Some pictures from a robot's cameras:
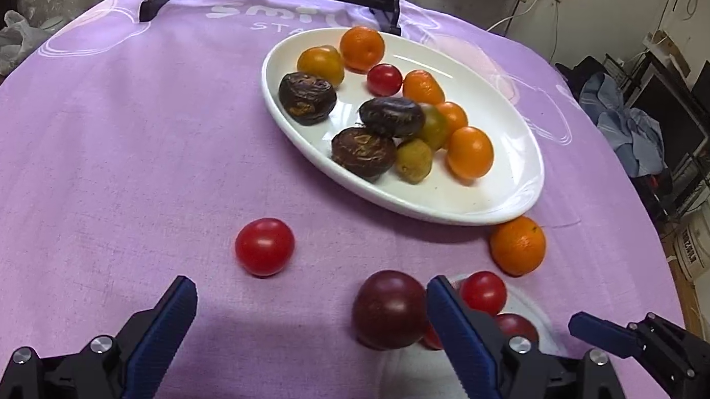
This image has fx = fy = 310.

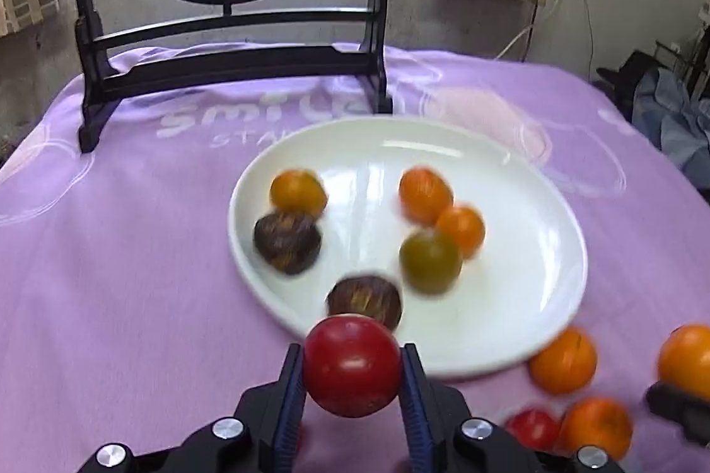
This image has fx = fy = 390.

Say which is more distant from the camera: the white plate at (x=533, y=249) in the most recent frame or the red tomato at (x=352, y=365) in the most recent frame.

The white plate, I'd say.

